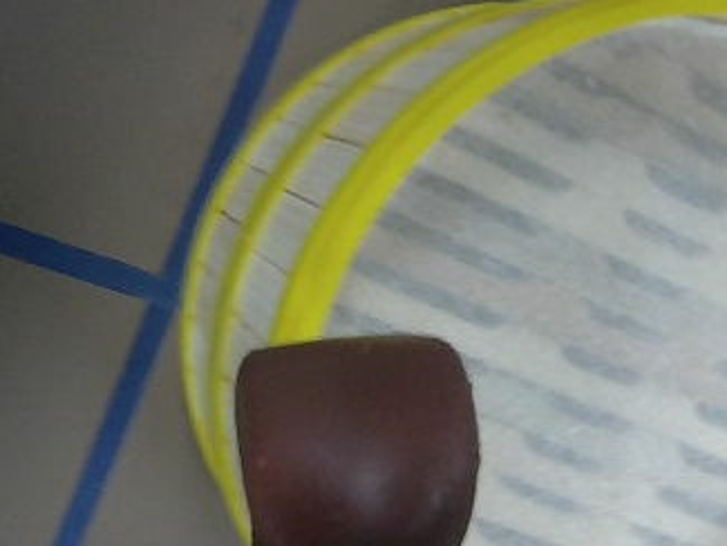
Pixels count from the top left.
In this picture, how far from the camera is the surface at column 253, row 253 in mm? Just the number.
276
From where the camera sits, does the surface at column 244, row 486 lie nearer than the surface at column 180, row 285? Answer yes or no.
yes
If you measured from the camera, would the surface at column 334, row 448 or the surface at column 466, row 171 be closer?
surface at column 334, row 448
